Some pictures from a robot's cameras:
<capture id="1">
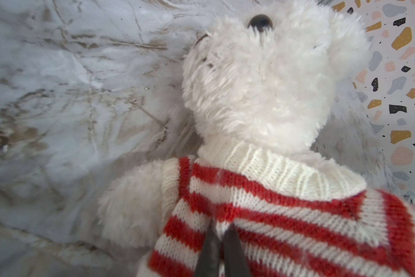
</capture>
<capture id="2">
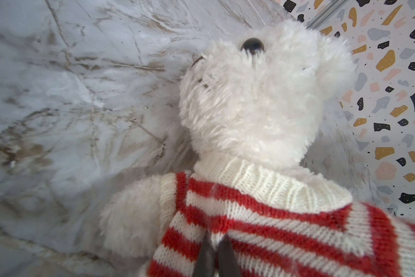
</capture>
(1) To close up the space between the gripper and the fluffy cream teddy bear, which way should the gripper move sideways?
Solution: right
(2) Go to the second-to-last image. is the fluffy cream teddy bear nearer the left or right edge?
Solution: right
